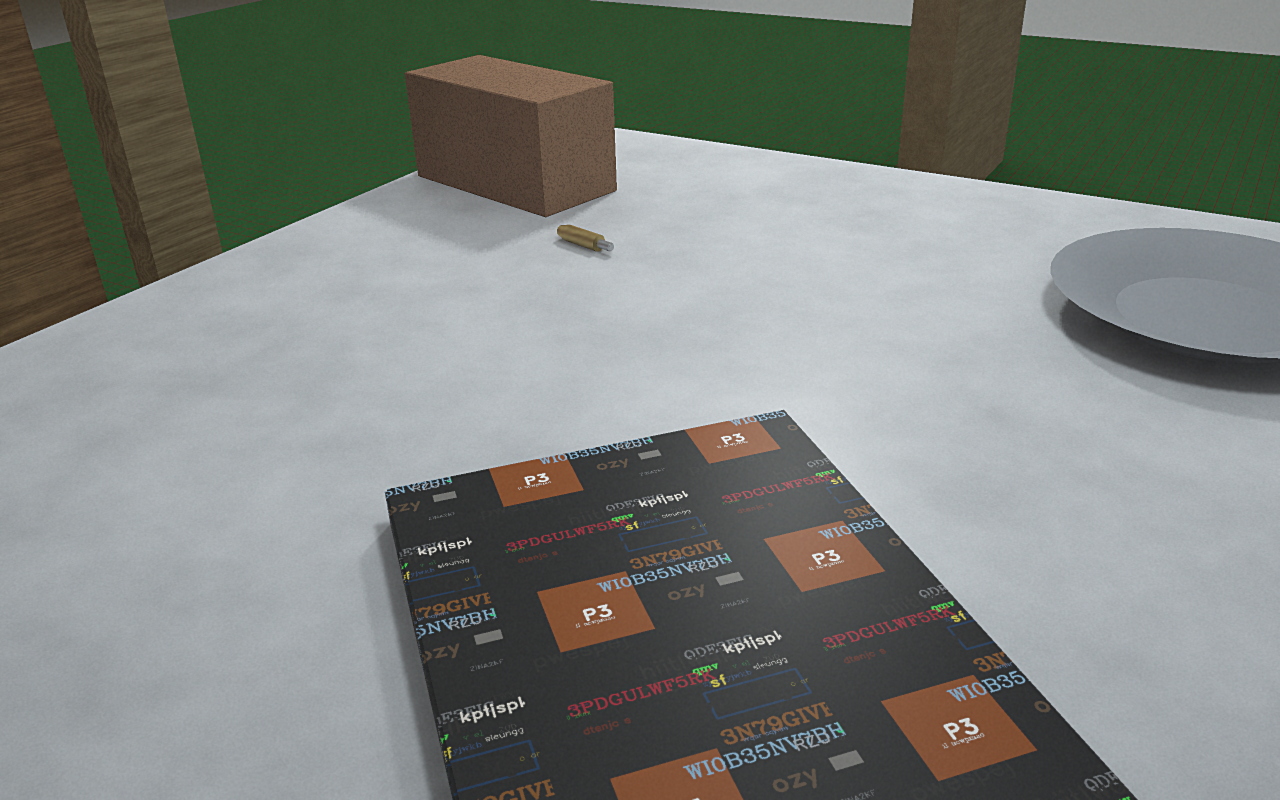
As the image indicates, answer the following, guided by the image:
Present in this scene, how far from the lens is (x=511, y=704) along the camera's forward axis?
31.4 cm

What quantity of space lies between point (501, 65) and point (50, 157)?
1338 millimetres

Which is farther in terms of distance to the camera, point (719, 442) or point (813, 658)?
point (719, 442)

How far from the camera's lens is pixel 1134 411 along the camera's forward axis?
0.48 metres

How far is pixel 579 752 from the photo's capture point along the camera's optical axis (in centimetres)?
29.8

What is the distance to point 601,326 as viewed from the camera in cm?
56.8

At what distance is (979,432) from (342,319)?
0.34 metres

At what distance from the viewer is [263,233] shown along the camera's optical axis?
2.73 meters

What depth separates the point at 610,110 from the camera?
72.4 cm

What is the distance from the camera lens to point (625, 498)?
1.321ft

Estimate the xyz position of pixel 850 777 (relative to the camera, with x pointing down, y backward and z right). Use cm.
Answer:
(10.1, -28.8, 5.6)

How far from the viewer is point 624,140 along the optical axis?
0.86 meters

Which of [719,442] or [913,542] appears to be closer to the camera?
[913,542]

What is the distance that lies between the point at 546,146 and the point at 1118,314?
0.36 meters

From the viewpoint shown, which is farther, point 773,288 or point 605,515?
point 773,288

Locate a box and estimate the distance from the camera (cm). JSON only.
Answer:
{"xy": [514, 132], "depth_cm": 70.0}

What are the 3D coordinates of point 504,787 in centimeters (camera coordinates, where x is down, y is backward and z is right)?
(10.4, -28.8, -3.6)

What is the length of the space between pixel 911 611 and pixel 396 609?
17.5cm
